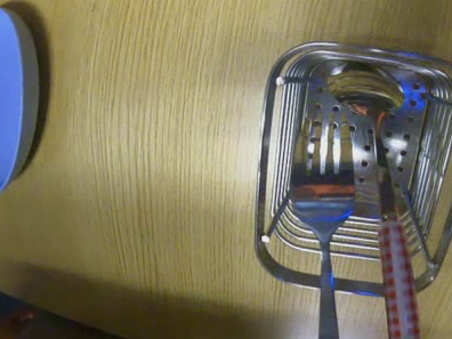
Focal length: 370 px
**Does point column 450, row 196 sit beyond the 34 cm mark from the camera? True or false?**
False.

**Which one is more distant from the lens: point column 190, row 217 or point column 129, row 278?**
Point column 129, row 278.

**Is point column 130, row 60 further away from the camera than point column 26, row 285? True or false?**
False.

**What is the depth value of point column 246, row 112? A rough figure will do.**
23 cm.

